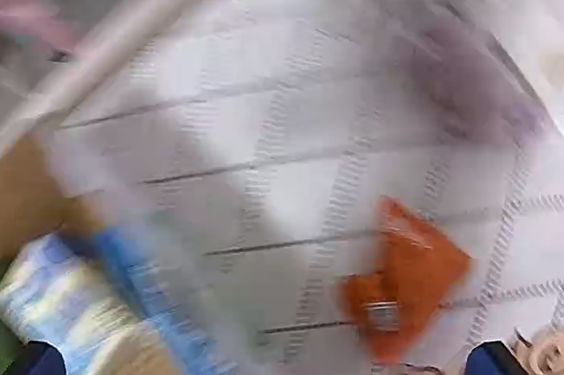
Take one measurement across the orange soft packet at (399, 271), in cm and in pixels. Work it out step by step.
Physical span: about 8.6 cm
Opposite edges: (358, 331), (433, 224)
Span in the image = sqrt((433 - 358)^2 + (331 - 224)^2) = 131 px
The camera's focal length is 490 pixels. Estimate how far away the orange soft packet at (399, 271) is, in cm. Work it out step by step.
Distance from the camera = focal length * physical span / span in the image = 490 * 8.6 / 131 = 32.2 cm
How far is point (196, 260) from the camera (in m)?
0.342
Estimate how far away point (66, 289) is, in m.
0.300
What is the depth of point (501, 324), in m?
0.300
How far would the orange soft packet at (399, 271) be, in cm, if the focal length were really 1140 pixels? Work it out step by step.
Distance from the camera = focal length * physical span / span in the image = 1140 * 8.6 / 131 = 74.8 cm
